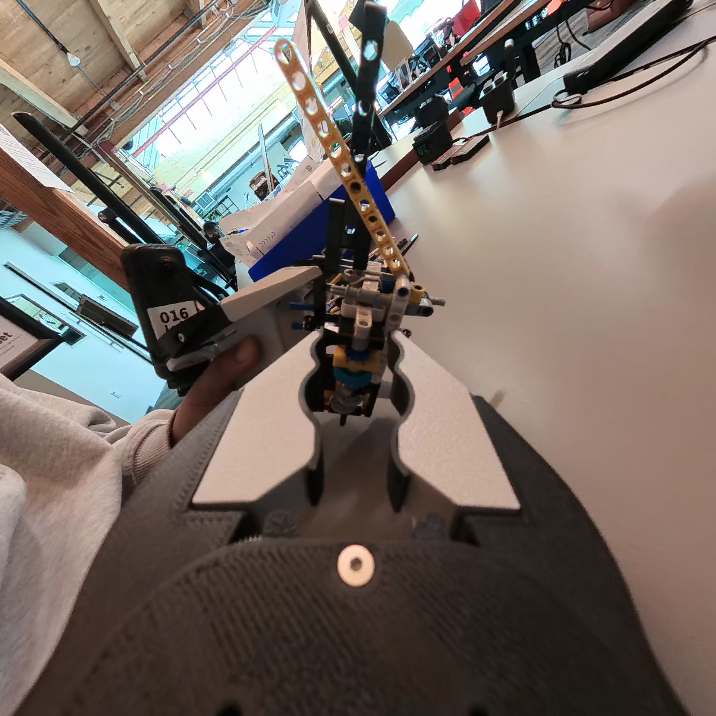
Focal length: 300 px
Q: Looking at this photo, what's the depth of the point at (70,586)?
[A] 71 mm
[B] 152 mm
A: B
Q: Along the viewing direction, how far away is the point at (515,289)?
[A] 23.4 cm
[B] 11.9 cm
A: A
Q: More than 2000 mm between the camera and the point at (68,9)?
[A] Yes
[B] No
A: A
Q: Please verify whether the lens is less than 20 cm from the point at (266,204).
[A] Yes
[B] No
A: B
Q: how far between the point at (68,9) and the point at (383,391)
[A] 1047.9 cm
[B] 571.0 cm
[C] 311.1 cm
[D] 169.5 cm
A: B
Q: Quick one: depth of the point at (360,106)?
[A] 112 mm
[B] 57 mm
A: A
